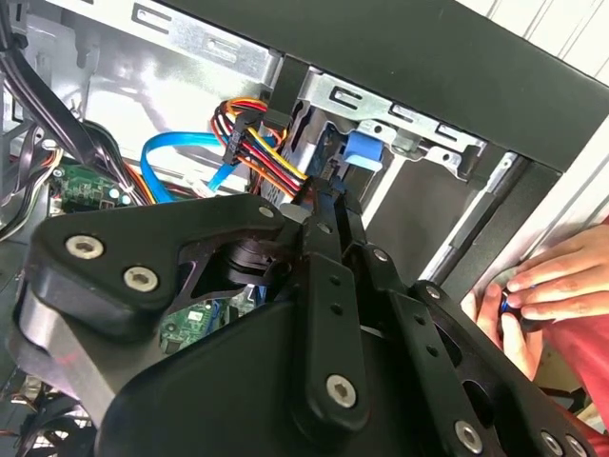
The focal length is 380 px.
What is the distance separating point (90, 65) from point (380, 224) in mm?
221

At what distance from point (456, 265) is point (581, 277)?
0.285m

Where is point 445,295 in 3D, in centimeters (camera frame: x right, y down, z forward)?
(4.6, 2.2, 12.0)

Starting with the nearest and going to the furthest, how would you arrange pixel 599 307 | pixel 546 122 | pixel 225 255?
pixel 225 255
pixel 546 122
pixel 599 307

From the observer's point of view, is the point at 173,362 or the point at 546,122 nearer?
the point at 173,362

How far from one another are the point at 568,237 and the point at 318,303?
1.504ft

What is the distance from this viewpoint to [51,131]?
0.173 meters

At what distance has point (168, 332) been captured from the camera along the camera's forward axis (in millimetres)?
403

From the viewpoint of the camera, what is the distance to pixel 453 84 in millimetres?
137

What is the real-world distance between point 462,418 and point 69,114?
195mm

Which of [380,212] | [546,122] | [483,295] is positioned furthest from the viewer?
[483,295]

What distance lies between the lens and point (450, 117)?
0.144m

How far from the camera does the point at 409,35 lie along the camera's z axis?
0.127 metres

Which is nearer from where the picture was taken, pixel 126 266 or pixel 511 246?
pixel 126 266

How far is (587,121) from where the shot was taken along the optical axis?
15.1 centimetres

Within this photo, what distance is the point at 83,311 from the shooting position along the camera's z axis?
0.065 meters

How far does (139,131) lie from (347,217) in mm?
229

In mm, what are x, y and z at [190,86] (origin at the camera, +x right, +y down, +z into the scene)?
(-86, -108, 289)

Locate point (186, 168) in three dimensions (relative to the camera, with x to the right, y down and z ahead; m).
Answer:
(-0.099, -0.050, 0.324)

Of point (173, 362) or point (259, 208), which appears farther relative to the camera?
point (259, 208)

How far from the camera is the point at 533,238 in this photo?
42.1cm

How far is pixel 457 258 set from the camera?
18.5 centimetres

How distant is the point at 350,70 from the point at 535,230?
0.378m
